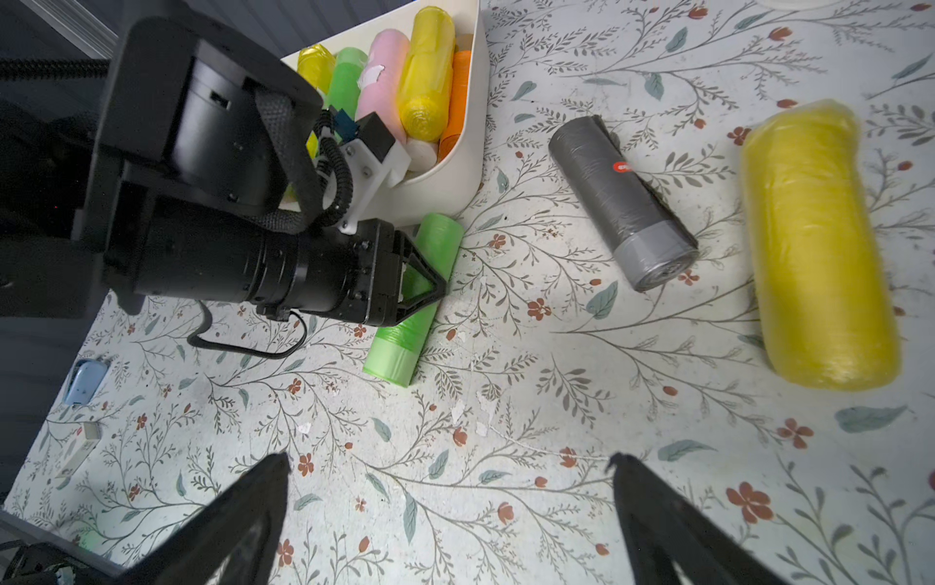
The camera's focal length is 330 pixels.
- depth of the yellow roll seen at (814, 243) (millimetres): 188
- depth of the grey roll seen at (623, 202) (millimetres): 244
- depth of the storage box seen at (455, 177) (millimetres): 292
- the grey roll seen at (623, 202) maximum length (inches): 5.8
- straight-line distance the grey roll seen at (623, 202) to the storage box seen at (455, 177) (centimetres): 13.8
